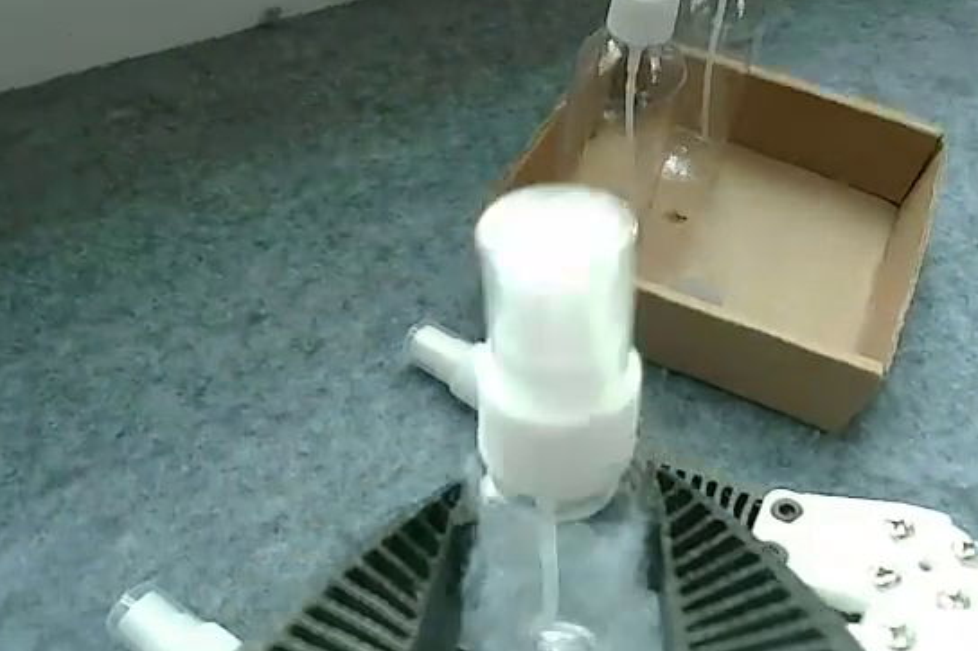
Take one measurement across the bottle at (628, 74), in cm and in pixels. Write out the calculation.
Real size ~ 4.0 cm
Edges: (578, 63), (681, 87)
Size in pixels = sqrt((681 - 578)**2 + (87 - 63)**2) = 106 px
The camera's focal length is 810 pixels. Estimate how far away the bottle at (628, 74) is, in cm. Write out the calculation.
Distance from the camera = focal length * real size / size in pixels = 810 * 4.0 / 106 = 30.6 cm
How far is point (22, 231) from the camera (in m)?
0.34
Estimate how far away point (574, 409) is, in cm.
11.0
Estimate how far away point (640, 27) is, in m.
0.27
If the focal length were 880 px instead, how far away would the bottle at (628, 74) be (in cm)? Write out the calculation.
Distance from the camera = focal length * real size / size in pixels = 880 * 4.0 / 106 = 33.2 cm
